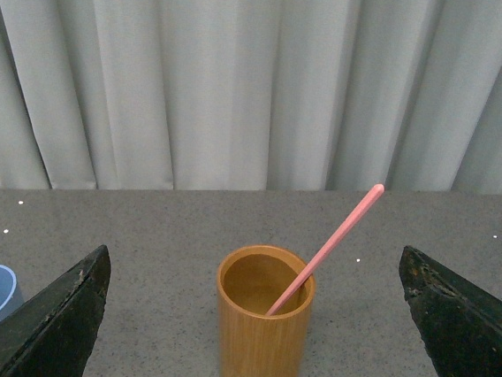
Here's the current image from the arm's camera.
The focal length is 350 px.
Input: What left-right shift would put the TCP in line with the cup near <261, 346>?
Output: right 26 mm
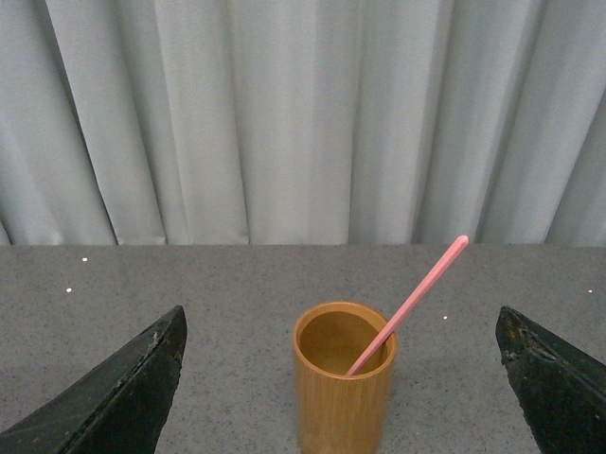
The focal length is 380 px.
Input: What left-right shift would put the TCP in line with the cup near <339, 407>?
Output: right 19 mm
